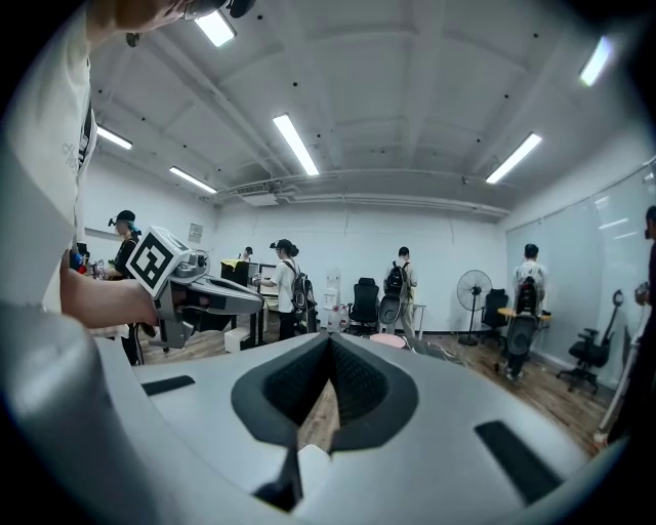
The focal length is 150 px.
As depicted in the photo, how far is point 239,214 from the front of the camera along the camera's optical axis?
420.1cm

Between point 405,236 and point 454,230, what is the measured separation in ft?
3.85

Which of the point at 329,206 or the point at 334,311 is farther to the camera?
the point at 329,206

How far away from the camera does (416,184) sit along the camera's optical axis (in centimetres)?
293.6

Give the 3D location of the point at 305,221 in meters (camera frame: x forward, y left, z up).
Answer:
(3.656, 0.616, 0.935)

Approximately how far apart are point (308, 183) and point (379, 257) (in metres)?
2.37

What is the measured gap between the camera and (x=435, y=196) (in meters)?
2.83

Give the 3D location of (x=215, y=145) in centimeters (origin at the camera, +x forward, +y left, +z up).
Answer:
(221.8, 229.1, 229.1)

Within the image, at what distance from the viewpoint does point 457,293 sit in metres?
2.51

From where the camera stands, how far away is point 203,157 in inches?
97.40

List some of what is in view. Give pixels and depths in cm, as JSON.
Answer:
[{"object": "standing fan", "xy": [473, 292], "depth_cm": 234.1}]

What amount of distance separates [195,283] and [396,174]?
366.0 centimetres

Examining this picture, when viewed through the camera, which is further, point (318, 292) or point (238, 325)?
point (318, 292)

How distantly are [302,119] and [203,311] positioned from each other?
3077 millimetres

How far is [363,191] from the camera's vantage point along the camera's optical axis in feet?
10.59

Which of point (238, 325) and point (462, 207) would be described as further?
point (462, 207)

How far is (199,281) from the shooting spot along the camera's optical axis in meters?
0.17

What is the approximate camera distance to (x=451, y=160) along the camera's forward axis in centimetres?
243.7
